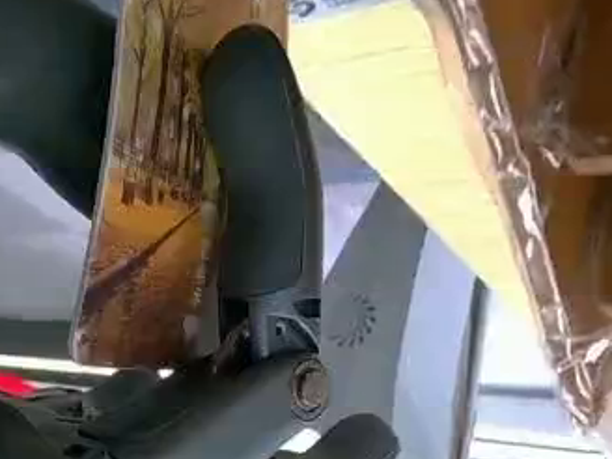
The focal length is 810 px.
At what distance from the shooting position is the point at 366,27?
0.26 metres

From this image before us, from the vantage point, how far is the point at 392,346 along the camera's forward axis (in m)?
1.29

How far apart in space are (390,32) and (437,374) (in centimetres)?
116.6

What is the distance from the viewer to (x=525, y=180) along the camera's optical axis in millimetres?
94

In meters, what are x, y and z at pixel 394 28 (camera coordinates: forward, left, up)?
(0.254, -0.027, 0.063)

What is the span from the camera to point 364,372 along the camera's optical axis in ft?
4.24

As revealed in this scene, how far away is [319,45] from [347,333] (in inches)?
43.40

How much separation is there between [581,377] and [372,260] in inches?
50.15

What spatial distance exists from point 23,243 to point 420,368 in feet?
7.83

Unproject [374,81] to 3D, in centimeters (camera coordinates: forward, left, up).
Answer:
(28.1, -2.3, 5.1)

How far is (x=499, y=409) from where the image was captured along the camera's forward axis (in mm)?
3782

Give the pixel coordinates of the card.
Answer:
(172, 77)

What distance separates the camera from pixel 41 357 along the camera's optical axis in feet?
15.29

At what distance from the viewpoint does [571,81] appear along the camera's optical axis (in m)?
0.10

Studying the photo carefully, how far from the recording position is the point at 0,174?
101.77 inches
